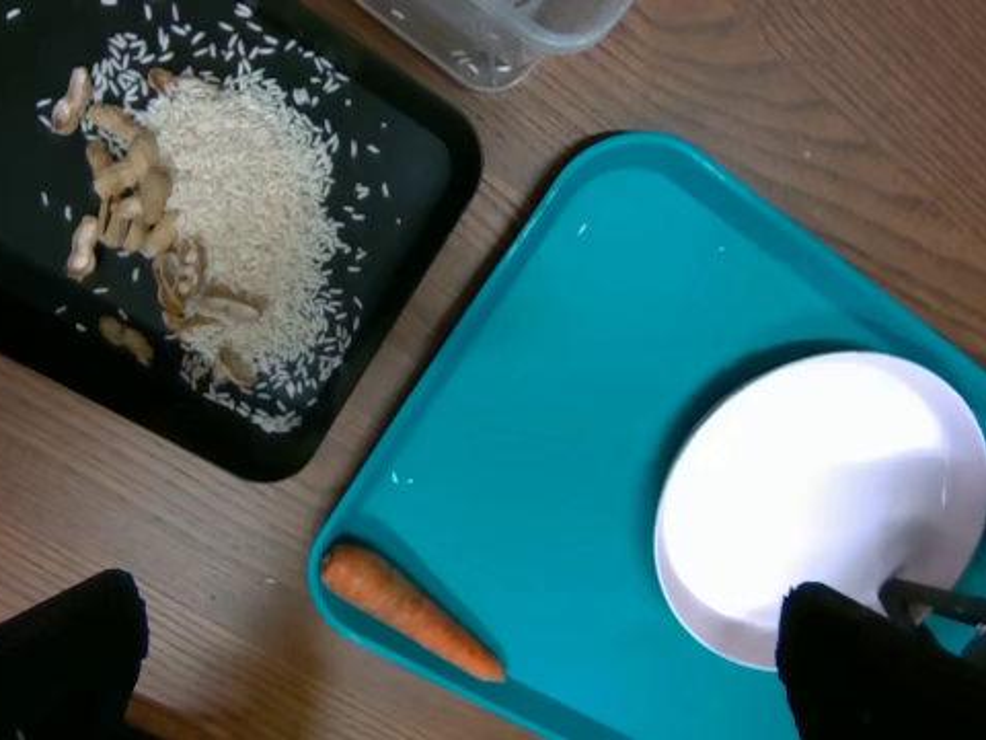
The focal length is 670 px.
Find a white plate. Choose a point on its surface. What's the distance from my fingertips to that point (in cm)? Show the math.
Where the fingertips would meet: at (457, 608), depth ≈ 9.5 cm
White plate: at (828, 486), depth ≈ 36.7 cm
Ahead = object depth − fingertip depth = 36.7 − 9.5 = 27.2 cm
Right of the fingertips ≈ 20.3 cm
Down from the fingertips ≈ 2.9 cm
Straight-line distance = √(ahead² + right² + down²) = √(27.2² + 20.3² + 2.9²) = 34.1 cm
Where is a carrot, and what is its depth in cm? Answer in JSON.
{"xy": [360, 576], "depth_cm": 33.9}
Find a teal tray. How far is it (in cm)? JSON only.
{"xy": [660, 290], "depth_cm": 33.2}
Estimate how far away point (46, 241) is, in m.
0.30
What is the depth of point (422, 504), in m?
0.35
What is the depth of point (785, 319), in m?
0.34
